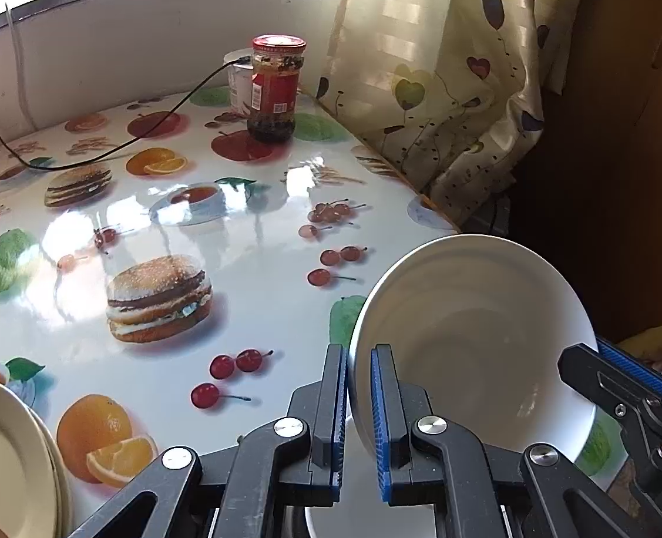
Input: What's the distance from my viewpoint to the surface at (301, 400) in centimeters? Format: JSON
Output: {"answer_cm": 9.2}
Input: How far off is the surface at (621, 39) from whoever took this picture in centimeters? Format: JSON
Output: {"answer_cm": 51.4}
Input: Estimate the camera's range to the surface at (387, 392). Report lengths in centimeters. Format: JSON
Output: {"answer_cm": 9.2}
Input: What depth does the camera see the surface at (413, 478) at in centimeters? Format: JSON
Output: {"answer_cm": 6.4}
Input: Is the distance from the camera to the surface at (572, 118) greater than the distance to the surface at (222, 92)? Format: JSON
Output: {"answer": true}
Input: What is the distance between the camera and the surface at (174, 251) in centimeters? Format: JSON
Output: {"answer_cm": 30.9}
